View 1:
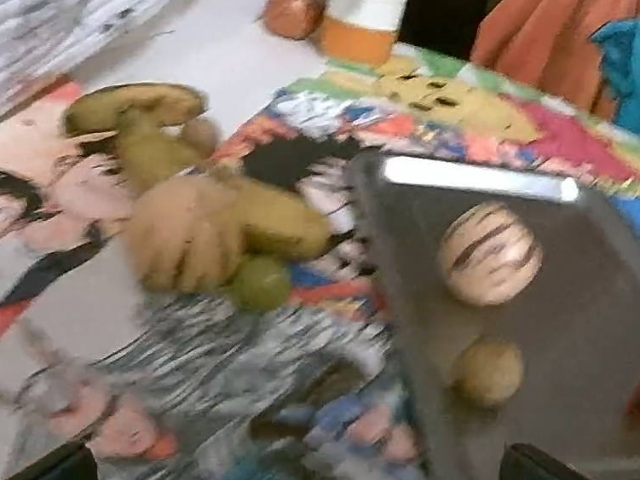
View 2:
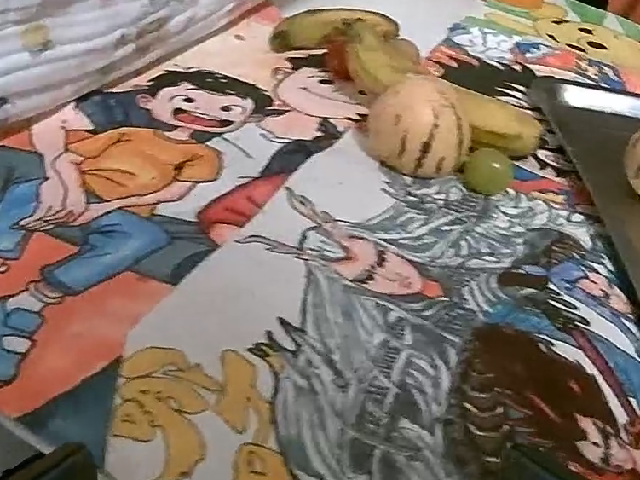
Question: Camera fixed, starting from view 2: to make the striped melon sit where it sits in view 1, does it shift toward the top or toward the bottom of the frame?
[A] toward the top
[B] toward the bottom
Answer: B

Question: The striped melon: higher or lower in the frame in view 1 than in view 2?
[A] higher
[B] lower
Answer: B

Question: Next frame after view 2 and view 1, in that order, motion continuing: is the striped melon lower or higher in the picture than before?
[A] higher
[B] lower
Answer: B

